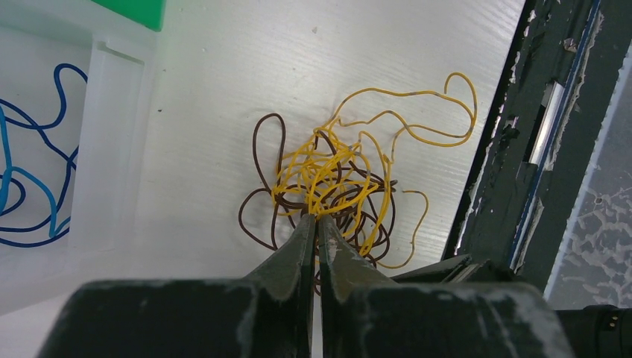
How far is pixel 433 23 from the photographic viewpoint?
0.22 m

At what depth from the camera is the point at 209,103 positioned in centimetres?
18.8

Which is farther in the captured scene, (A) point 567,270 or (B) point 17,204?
(A) point 567,270

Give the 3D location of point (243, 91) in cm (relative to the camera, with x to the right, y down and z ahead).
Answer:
(-4.7, -5.3, 19.3)

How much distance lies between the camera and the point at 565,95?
0.27 m

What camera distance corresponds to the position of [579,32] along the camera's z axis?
263 mm

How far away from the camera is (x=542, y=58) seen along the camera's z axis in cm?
25.8

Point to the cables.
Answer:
[329,177]

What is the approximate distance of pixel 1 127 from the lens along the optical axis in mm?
152

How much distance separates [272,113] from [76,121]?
0.10 m

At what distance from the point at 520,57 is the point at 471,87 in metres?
0.05

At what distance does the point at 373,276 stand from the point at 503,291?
4.7 centimetres

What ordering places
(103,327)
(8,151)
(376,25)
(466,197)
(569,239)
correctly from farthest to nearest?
(569,239) → (466,197) → (376,25) → (8,151) → (103,327)

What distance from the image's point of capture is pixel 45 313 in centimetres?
18.0

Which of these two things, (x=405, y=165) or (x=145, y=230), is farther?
(x=405, y=165)

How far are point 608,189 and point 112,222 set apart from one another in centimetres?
40.4

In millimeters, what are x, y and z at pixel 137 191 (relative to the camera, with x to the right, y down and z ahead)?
(-106, 7, 184)

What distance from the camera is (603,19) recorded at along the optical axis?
0.27 metres
